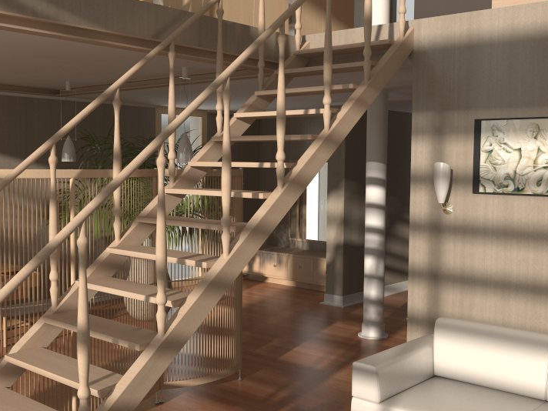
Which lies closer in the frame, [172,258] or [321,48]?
[172,258]

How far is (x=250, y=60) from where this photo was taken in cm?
514

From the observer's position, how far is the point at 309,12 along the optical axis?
23.5ft

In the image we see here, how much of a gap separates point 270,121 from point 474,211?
593 cm

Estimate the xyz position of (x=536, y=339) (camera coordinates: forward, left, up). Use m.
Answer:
(3.83, -1.49, -0.76)

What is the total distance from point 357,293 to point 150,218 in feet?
15.2

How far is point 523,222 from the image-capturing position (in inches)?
169

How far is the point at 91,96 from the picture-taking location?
25.1 feet

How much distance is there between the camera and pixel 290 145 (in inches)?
389

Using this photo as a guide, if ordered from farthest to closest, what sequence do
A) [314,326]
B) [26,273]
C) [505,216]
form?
[314,326] → [505,216] → [26,273]

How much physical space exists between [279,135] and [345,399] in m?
2.16

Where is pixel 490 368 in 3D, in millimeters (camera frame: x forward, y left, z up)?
(3945, -1264, -949)

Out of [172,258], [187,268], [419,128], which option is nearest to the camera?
[172,258]

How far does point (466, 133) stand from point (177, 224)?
201 cm

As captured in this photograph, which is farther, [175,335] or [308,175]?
[308,175]

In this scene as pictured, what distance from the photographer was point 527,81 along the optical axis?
4.23 metres

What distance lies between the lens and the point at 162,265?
318 cm

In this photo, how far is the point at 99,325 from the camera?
139 inches

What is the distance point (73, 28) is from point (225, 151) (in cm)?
132

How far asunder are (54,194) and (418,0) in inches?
251

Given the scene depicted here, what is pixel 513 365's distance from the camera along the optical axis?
3859 mm

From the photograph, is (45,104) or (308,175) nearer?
(308,175)

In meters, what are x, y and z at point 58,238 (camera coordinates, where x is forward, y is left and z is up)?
(2.79, 0.87, -0.13)
